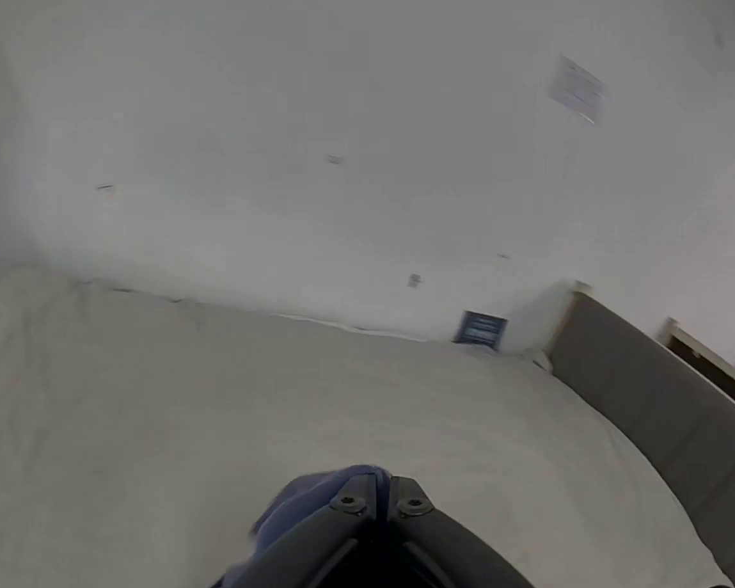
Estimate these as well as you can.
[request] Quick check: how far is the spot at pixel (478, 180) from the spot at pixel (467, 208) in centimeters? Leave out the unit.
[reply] 9.1
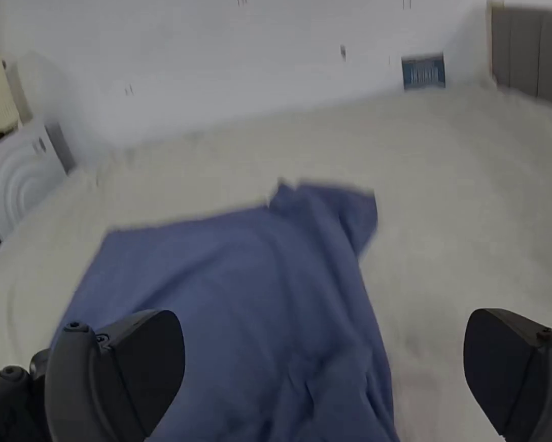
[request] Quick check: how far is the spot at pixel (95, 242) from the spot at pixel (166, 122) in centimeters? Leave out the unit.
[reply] 77.7
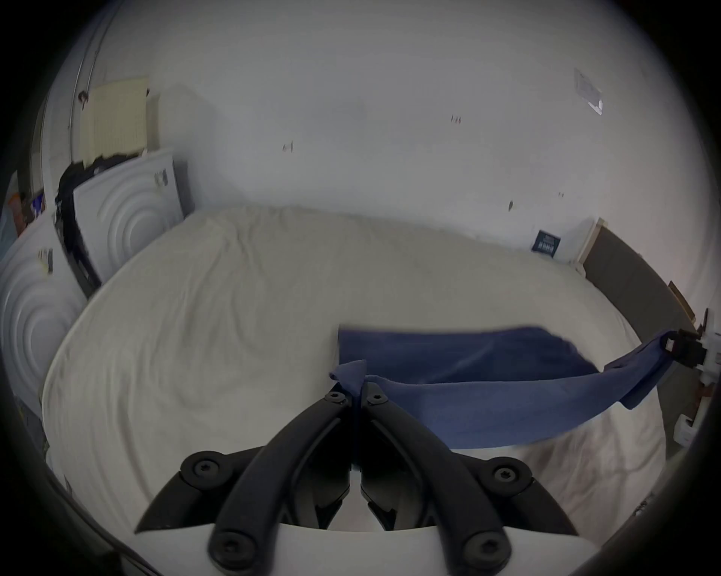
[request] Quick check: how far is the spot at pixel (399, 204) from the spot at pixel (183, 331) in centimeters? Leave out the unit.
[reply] 83.9
